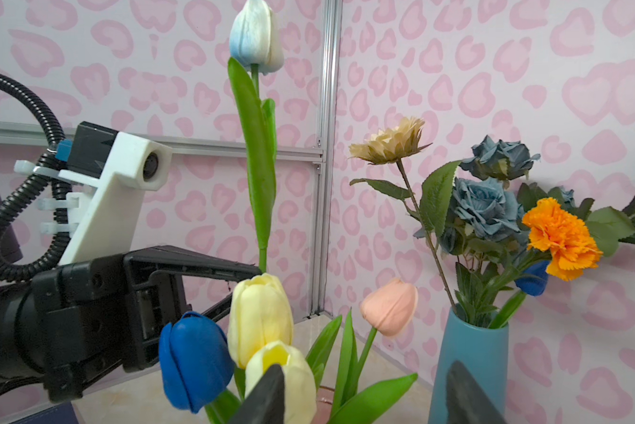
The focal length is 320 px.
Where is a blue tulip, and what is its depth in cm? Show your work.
Position in the image: (197, 366)
Edge pixels: (181, 318), (207, 403)
Apparent size = √((207 − 181)² + (403 − 318)²) = 89 px
Physical size ≈ 4.2 cm
Depth = focal length × physical size ÷ apparent size = 320 × 4.2 ÷ 89 = 15.1 cm
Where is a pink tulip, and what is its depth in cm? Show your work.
Position in the image: (387, 308)
Edge pixels: (372, 325), (412, 284)
Apparent size = √((412 − 372)² + (325 − 284)²) = 57 px
Physical size ≈ 4.2 cm
Depth = focal length × physical size ÷ apparent size = 320 × 4.2 ÷ 57 = 23.6 cm
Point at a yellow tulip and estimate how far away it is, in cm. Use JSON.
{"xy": [260, 324], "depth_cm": 15.4}
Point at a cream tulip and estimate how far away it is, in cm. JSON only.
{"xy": [305, 400], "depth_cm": 13.9}
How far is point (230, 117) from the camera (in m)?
0.70
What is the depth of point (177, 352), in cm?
15.6
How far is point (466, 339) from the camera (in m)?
0.38
